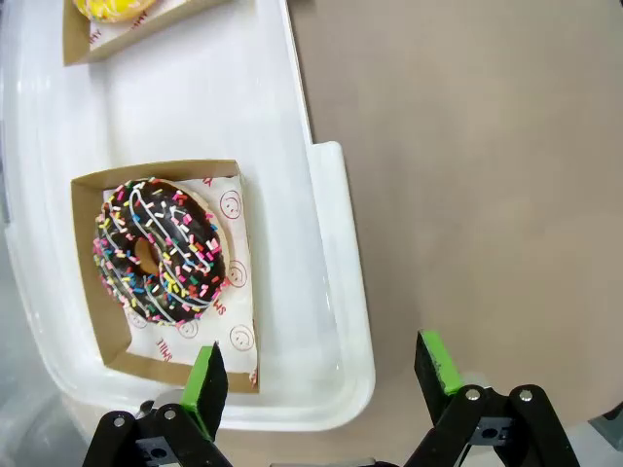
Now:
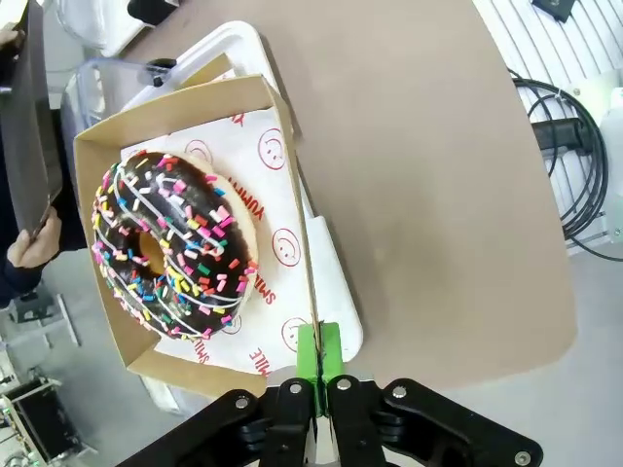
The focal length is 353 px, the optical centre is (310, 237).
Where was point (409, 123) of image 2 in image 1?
[506, 26]
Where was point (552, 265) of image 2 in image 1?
out of view
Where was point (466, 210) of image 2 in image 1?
[572, 183]
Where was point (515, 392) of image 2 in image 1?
hidden
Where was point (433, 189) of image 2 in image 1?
[533, 137]
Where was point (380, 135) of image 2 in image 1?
[459, 29]
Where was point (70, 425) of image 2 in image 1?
out of view
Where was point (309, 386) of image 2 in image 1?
on the gripper
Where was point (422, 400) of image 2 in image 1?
on the gripper
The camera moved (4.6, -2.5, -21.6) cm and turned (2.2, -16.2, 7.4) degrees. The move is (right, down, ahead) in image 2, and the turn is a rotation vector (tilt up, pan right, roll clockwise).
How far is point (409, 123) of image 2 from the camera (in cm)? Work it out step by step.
In image 1: (506, 26)
Lens distortion: too large to triangulate
Estimated depth ≈ 35.5 cm
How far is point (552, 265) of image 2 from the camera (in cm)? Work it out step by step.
In image 1: out of view, so can't triangulate
Estimated depth ≈ 31.8 cm
